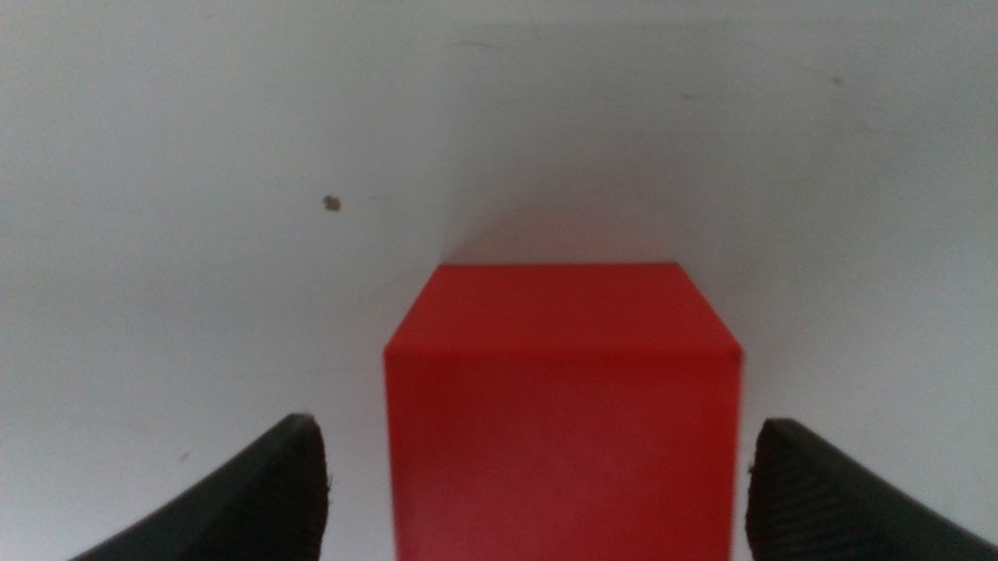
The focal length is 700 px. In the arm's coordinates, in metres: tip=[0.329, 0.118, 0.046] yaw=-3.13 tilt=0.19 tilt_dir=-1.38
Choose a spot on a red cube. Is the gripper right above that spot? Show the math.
Red cube: pixel (562, 412)
Where the gripper would land: (532, 474)
Offset right in the image ≈ 0.004 m
Offset up in the image ≈ 0.017 m
Image right, in the arm's axes = (cos(yaw), sin(yaw)) = (cos(-3.13), sin(-3.13)) = (-1.000, -0.012)
Image up, in the arm's axes = (-sin(yaw), cos(yaw)) = (0.012, -1.000)
Move = offset right · image right + offset up · image up = 0.004 · (-1.000, -0.012) + 0.017 · (0.012, -1.000) = (-0.004, -0.017) m
Goal = tip + move = (0.329, 0.118) + (-0.004, -0.017) = (0.325, 0.101) m
Length of the move = √((-0.004)² + (-0.017)²) = 0.017 m
Lined up (within 0.02 m)? 0.017 < 0.02, so yes
